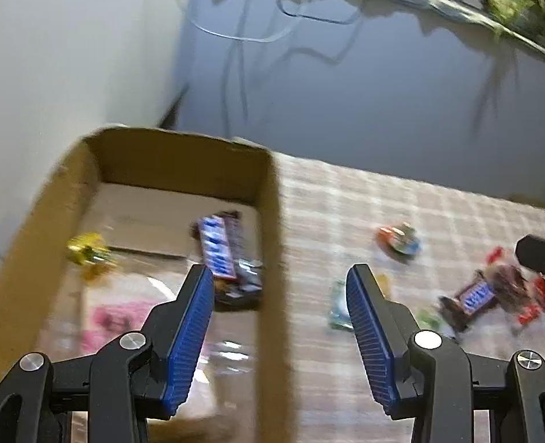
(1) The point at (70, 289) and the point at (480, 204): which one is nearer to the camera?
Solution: point at (70, 289)
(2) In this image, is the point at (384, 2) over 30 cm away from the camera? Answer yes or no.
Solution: yes
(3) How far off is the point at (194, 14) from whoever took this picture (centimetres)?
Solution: 61.7
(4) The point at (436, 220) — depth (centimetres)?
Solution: 36.8
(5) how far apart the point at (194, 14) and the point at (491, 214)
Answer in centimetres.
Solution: 64.9
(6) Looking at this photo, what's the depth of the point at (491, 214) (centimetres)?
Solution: 39.7
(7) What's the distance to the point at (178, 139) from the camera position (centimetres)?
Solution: 28.8
